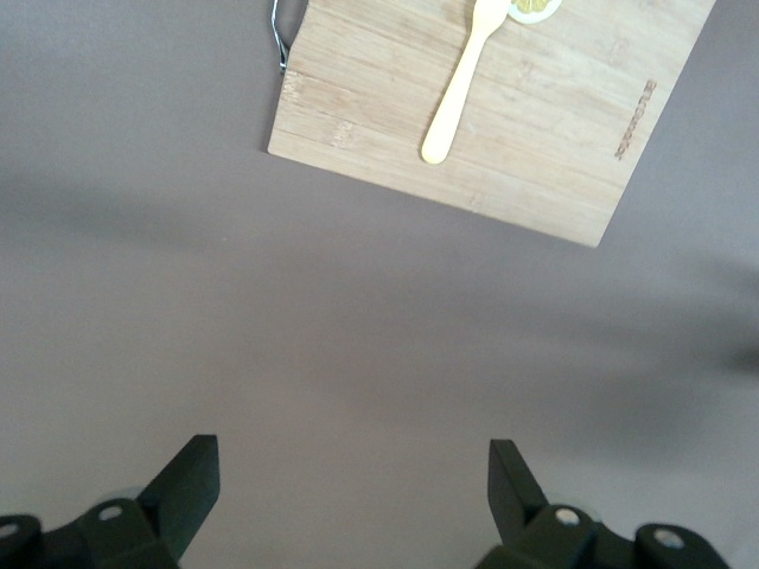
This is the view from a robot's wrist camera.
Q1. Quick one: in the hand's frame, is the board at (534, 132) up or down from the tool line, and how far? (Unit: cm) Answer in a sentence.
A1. The gripper's vertical error to the board at (534, 132), expressed in its own frame, is 17.8 centimetres up.

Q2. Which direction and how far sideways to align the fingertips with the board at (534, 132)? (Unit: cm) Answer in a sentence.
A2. The sideways correction needed to align the end effector with the board at (534, 132) is 14.2 centimetres right.

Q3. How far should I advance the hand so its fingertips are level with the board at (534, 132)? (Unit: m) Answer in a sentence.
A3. In the gripper's forward direction, the gap from the tips to the board at (534, 132) measures 0.253 metres.

